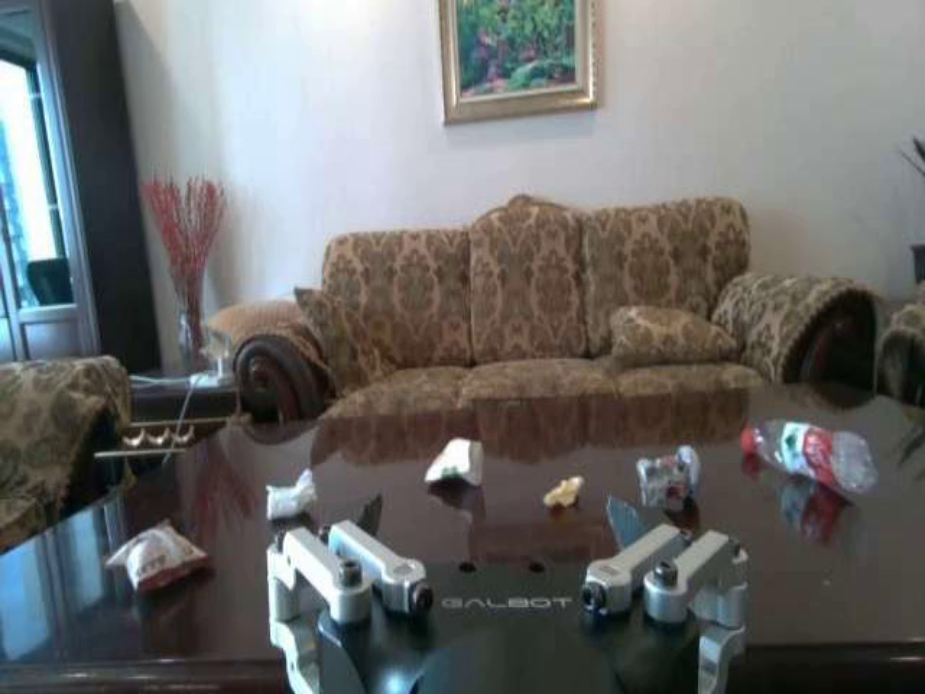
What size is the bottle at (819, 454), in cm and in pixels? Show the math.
Actual size ≈ 21.5 cm
Endpoints: (742, 436), (874, 467)
Apparent size = √((874 - 742)² + (467 - 436)²) = 136 px
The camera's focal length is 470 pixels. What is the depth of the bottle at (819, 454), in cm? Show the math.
Distance from the camera = focal length × actual size / apparent size = 470 × 21.5 / 136 = 74.3 cm
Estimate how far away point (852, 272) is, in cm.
234.6
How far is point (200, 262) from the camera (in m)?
2.59
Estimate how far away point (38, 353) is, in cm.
241.7
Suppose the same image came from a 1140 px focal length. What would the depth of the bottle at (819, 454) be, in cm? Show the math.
Distance from the camera = focal length × actual size / apparent size = 1140 × 21.5 / 136 = 180.2 cm
